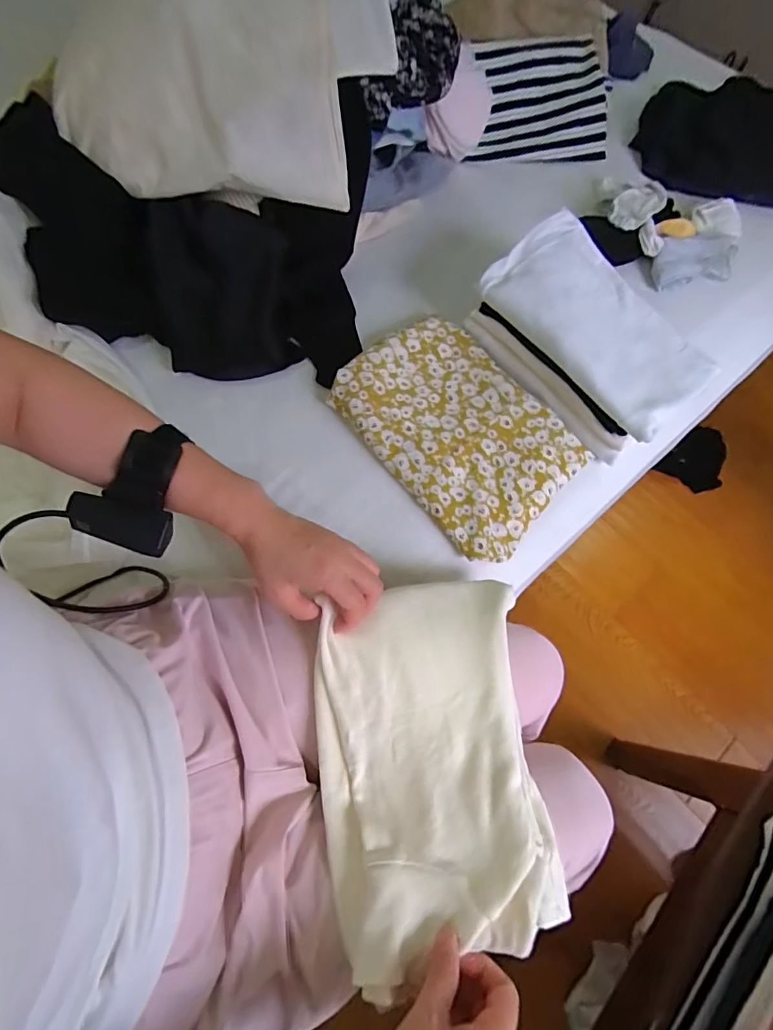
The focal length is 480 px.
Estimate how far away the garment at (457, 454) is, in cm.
55.4
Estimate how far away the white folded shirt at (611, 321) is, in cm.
53.1
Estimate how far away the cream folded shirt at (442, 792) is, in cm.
38.2
